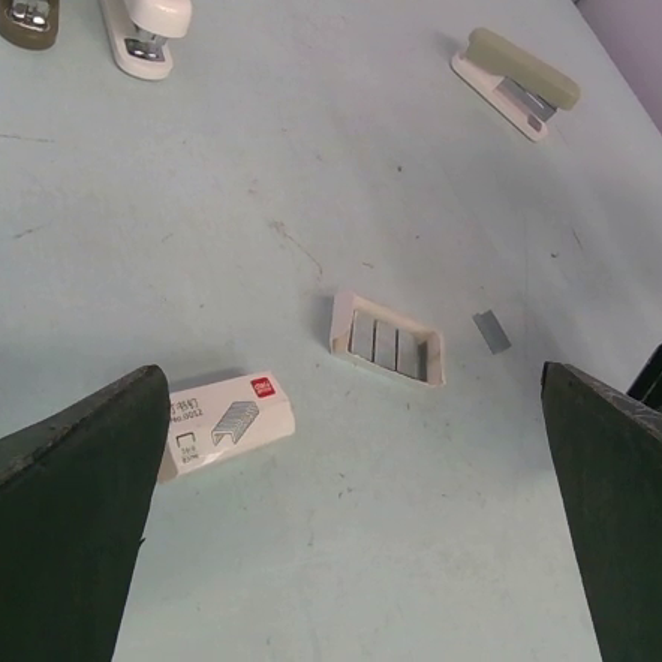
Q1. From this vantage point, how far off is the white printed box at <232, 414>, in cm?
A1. about 24.7 centimetres

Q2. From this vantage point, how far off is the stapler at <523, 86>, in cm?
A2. about 54.5 centimetres

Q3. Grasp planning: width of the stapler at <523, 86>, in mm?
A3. about 50 millimetres

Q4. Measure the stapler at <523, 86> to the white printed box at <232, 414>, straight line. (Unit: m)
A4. about 0.419 metres

